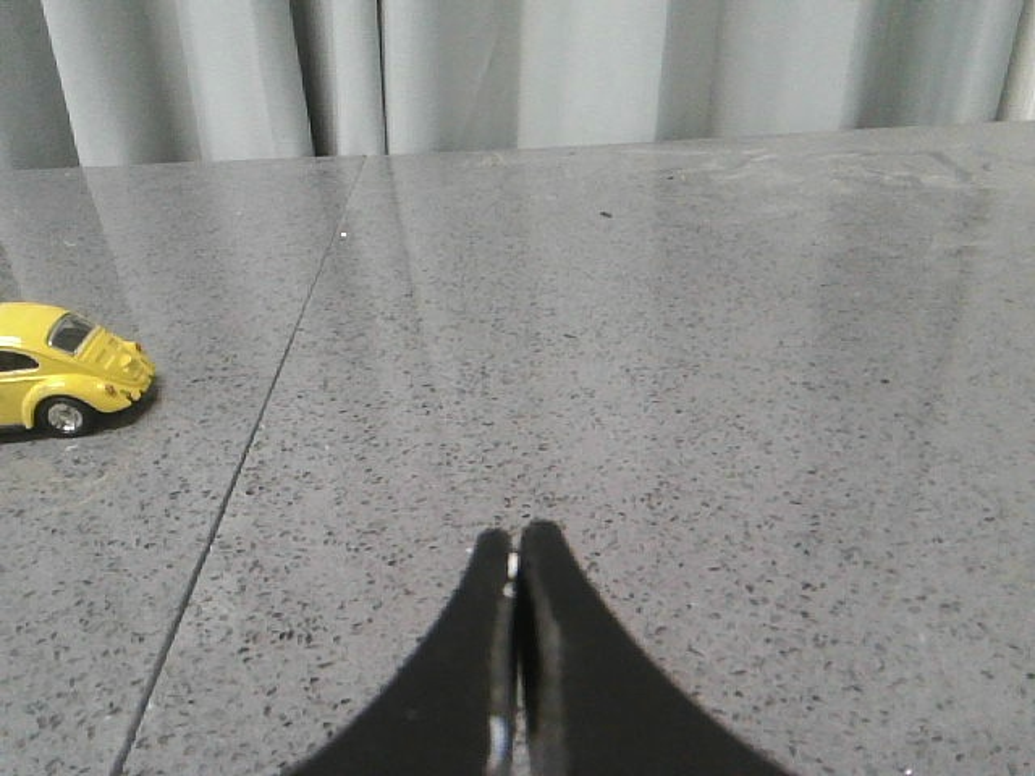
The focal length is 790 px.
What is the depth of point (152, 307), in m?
0.397
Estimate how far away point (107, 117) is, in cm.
64.4
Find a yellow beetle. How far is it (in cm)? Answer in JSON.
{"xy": [67, 371], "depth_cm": 28.7}
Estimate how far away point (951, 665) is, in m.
0.190
